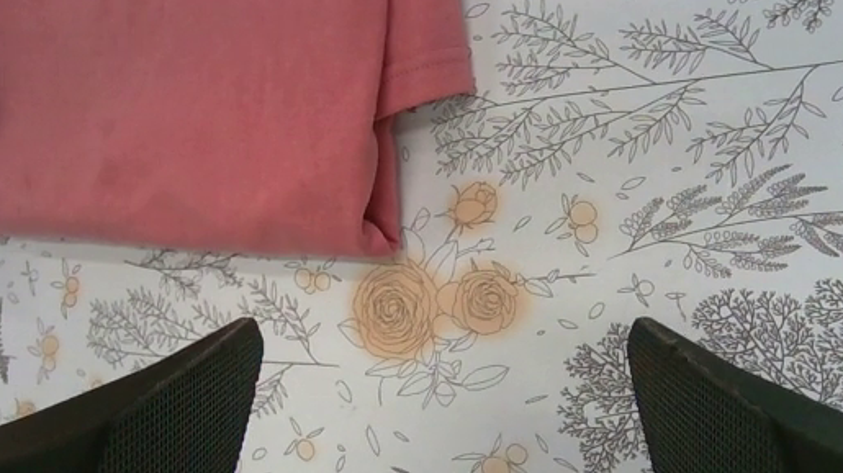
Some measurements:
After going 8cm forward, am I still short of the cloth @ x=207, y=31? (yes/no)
yes
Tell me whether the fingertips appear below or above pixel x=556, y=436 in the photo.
above
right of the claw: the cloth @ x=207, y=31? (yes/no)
no
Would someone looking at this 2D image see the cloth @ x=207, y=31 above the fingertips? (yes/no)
yes
